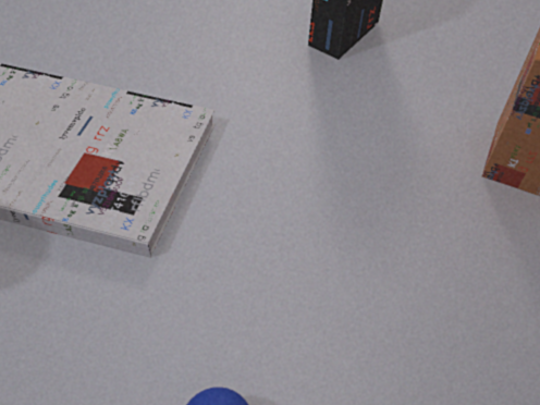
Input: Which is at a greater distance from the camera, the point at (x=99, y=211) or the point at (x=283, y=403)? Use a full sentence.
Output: Between the point at (x=99, y=211) and the point at (x=283, y=403), the object deeper in the scene is the point at (x=99, y=211).
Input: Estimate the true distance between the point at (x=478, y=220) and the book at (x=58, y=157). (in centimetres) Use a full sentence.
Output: The distance separating the point at (x=478, y=220) and the book at (x=58, y=157) is roughly 33.6 cm.
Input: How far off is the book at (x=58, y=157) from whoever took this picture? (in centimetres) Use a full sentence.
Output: Looking through the camera, the book at (x=58, y=157) is about 47.7 cm away.
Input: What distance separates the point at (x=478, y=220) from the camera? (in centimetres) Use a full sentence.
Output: The point at (x=478, y=220) has a depth from the camera of 47.5 cm.
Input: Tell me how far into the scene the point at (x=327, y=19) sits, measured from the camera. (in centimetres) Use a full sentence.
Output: The point at (x=327, y=19) is at a depth of 57.2 cm.
